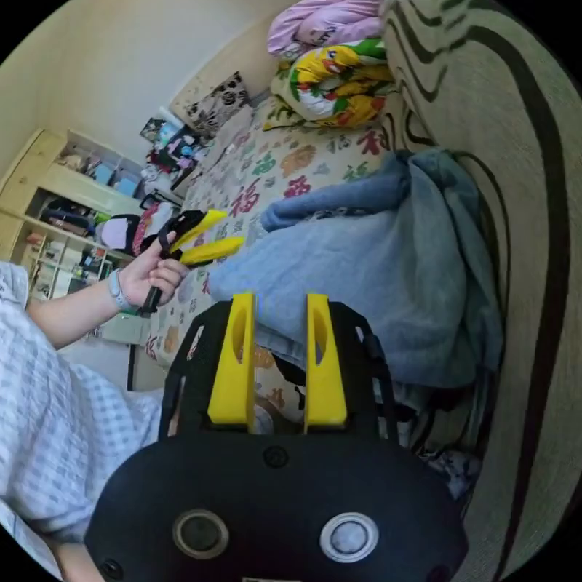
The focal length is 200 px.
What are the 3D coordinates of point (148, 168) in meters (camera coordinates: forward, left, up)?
(1.875, 1.727, 1.536)

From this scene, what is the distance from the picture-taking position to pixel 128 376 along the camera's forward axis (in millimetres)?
2780

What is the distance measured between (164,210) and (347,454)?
2.38 m

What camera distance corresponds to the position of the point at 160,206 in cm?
182.1

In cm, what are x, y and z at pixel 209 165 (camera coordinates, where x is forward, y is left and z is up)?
(149.5, 68.2, 109.1)

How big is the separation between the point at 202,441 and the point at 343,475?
0.04 m

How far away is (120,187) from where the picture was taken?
2.23 metres

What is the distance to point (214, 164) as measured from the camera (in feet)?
4.76

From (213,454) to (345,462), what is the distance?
0.115ft

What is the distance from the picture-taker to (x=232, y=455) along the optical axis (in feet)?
0.14

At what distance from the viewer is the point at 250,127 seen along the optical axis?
128.6cm

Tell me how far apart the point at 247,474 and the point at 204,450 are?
0.01 metres

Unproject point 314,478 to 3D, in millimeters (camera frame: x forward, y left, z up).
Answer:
(38, -7, -46)

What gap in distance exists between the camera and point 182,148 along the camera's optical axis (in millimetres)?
1669

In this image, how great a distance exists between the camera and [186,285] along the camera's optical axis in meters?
1.12

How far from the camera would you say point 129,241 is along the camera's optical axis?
1850 millimetres
